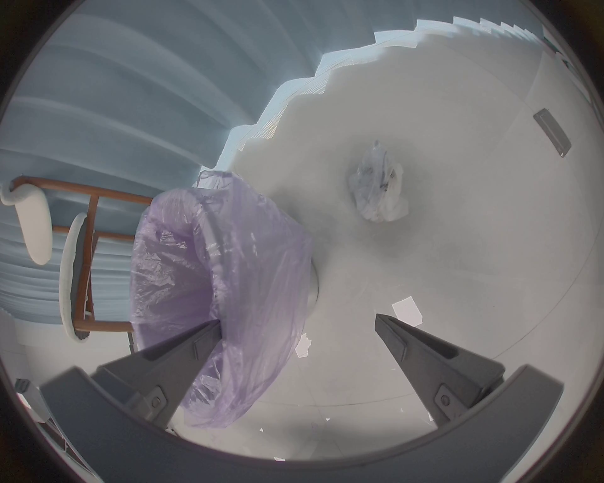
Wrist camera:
The point at column 435, row 177 sits 23.1cm from the camera.
The point at column 244, row 116 sits 40.6cm from the camera.
The point at column 293, row 180 sits 38.4cm from the camera.
The point at column 303, row 389 sits 30.4cm from the camera.
